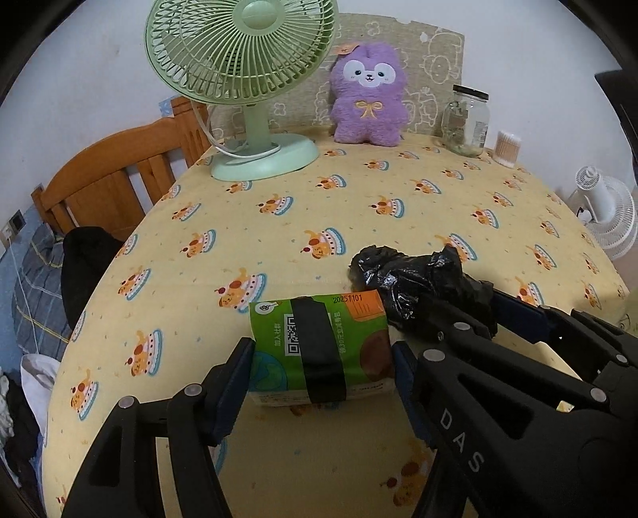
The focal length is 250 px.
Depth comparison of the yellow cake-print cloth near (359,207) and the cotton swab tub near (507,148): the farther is the cotton swab tub.
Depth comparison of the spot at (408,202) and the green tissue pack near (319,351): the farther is the spot at (408,202).
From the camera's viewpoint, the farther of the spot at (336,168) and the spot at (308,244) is the spot at (336,168).
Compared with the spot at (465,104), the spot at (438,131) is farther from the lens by thirteen centimetres.
